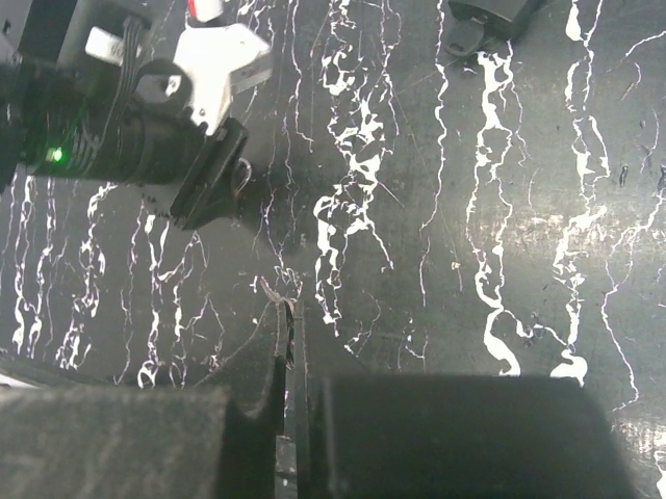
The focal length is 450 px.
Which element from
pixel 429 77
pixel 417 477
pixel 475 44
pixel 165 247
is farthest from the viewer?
pixel 165 247

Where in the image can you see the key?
[277,296]

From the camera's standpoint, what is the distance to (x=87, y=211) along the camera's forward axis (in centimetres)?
54.0

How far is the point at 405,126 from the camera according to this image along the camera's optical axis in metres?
0.375

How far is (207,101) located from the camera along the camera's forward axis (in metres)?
0.319

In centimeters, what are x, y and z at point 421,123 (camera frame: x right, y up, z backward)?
(7.1, 10.1, -36.9)

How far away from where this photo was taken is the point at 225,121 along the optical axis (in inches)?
13.17

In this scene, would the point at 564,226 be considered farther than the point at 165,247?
No

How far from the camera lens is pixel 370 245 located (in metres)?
0.377

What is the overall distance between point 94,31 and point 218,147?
119mm

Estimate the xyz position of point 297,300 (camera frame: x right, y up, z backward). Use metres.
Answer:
(-0.033, -0.046, -0.401)

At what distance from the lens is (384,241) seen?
0.372m

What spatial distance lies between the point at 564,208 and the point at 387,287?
0.137 m

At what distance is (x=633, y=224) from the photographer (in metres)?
0.303

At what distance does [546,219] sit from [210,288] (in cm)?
30.2

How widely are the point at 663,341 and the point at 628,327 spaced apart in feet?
0.062

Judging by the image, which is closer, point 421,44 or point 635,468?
point 635,468

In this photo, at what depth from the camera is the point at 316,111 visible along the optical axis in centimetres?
41.3
